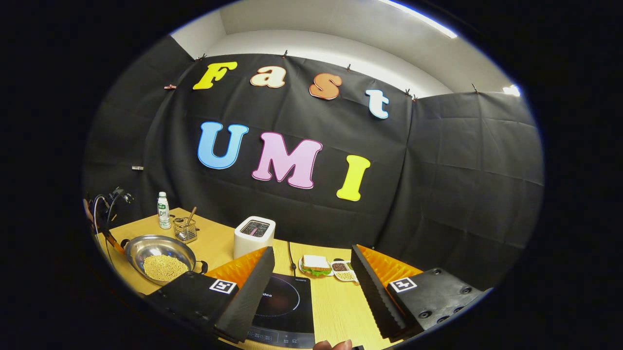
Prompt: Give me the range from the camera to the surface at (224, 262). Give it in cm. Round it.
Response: 46cm

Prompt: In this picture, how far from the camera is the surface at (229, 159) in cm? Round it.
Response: 84cm

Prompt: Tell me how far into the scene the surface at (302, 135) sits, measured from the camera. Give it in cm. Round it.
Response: 92cm

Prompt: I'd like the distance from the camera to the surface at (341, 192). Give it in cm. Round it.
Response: 97cm

